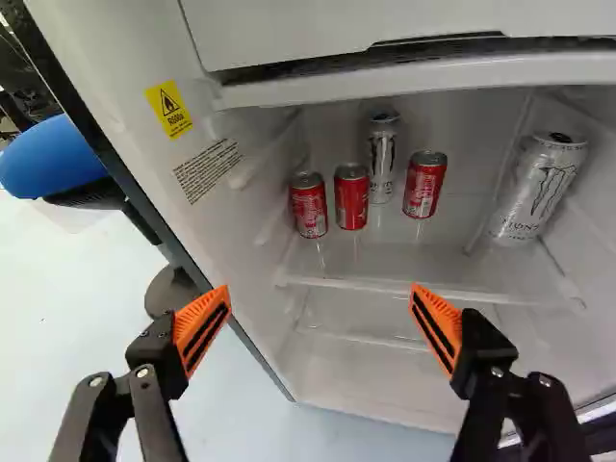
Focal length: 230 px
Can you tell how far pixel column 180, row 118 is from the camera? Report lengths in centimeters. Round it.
The depth is 17 centimeters.
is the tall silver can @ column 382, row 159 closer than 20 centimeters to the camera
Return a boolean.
false
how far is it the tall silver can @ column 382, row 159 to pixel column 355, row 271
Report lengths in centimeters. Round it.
The distance is about 27 centimeters.
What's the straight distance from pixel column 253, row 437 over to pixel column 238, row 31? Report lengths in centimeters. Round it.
69 centimeters
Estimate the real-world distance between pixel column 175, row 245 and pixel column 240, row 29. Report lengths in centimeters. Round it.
The distance is about 17 centimeters.
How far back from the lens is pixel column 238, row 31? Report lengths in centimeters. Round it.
Maybe 16 centimeters.
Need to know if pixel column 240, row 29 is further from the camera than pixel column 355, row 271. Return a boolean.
false
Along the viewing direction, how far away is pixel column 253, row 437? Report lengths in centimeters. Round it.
Roughly 51 centimeters.
